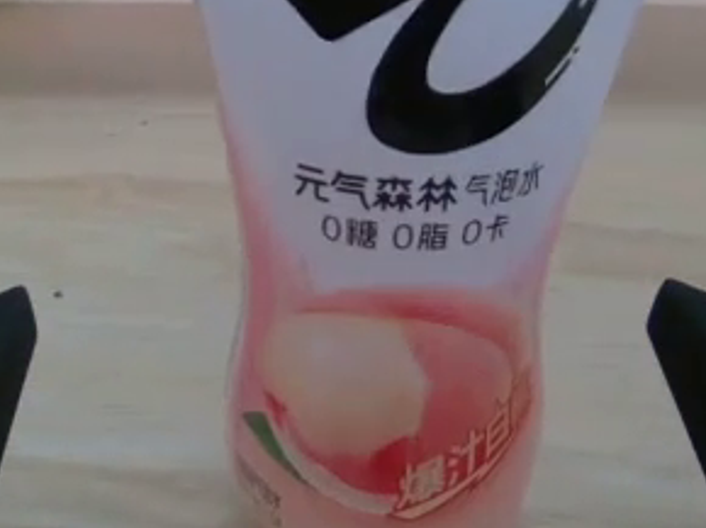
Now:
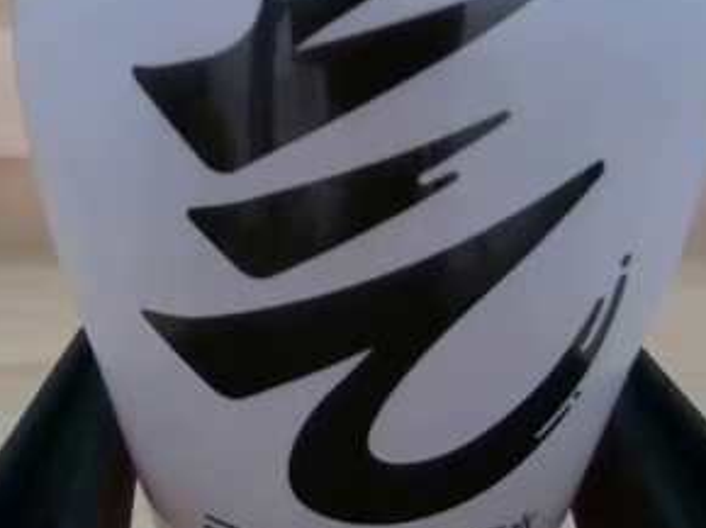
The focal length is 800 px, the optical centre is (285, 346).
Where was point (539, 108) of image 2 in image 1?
out of view
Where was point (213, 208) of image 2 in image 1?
out of view
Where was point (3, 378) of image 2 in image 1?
[48, 189]
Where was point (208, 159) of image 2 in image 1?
out of view
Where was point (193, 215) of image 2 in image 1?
out of view
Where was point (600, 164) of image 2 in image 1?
out of view
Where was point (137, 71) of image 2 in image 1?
out of view
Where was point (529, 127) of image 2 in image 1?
out of view
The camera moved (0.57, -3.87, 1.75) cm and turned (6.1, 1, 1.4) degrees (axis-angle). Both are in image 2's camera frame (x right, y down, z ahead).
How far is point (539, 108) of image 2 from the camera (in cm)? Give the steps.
Match in image 1: out of view, so can't triangulate
Depth by eye: about 6.1 cm
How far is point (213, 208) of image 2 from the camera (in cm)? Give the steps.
Match in image 1: out of view, so can't triangulate
Depth by eye: about 6.6 cm
